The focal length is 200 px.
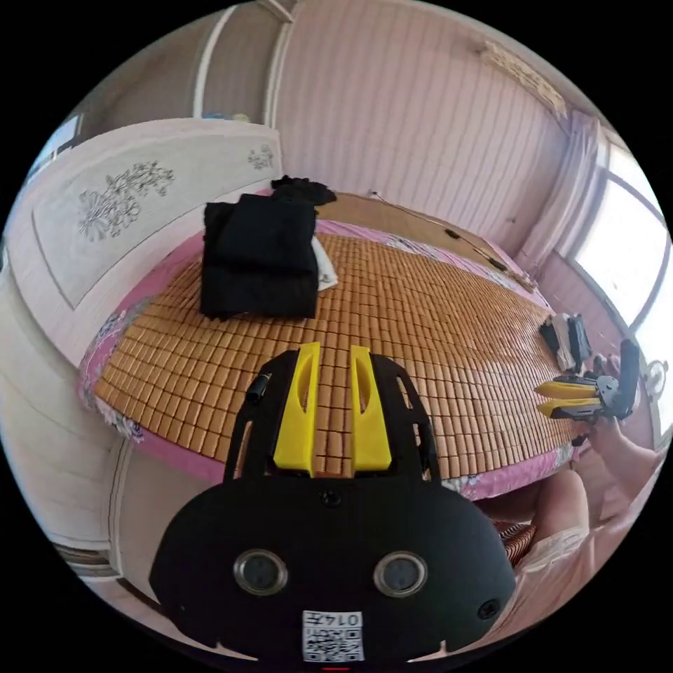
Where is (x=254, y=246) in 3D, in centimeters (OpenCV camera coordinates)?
(-19.6, -22.5, 40.3)

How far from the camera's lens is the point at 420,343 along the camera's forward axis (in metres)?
0.49

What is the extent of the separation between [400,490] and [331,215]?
129.6 cm

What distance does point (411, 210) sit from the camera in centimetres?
157.3

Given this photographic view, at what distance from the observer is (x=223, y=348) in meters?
0.39

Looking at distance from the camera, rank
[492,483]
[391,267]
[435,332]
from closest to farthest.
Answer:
[492,483], [435,332], [391,267]

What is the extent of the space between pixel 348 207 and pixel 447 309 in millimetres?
1110

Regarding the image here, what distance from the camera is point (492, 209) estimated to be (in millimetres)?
1473

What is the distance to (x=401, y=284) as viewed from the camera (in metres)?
0.66

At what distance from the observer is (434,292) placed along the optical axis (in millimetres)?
677

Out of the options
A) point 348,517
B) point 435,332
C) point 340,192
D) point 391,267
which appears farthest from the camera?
point 340,192

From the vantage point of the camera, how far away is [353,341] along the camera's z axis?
17.88 inches

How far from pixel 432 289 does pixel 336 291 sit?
38.4cm

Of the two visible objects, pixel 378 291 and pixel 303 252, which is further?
pixel 378 291

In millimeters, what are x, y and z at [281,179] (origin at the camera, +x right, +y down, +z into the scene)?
(-484, -1370, 1276)

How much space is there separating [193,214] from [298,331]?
2.835ft

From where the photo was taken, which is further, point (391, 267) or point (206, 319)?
point (391, 267)

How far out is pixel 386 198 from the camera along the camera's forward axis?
1643 millimetres

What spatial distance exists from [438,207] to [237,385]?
233.2 centimetres

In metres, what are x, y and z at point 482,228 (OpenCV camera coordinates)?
(1.644, -1.313, 1.666)

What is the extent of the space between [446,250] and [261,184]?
1457mm

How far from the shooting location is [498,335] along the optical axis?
61.2 centimetres

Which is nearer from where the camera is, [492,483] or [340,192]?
[492,483]
